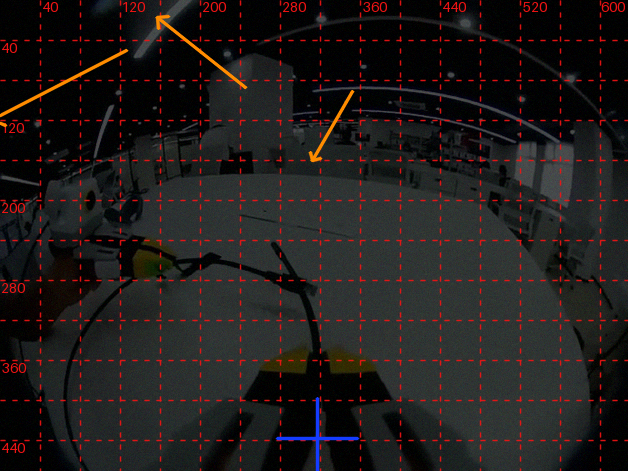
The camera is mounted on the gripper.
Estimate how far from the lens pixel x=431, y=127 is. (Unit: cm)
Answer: about 456.8 centimetres
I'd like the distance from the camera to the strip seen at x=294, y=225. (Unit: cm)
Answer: about 40.1 centimetres
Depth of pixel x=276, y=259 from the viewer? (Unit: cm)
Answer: about 29.2 centimetres
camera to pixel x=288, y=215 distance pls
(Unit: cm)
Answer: about 45.4 centimetres
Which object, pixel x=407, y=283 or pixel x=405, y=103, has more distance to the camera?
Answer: pixel x=405, y=103
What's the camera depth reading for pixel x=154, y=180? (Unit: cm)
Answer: about 452.0 centimetres
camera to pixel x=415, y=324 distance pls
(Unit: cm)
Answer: about 18.1 centimetres
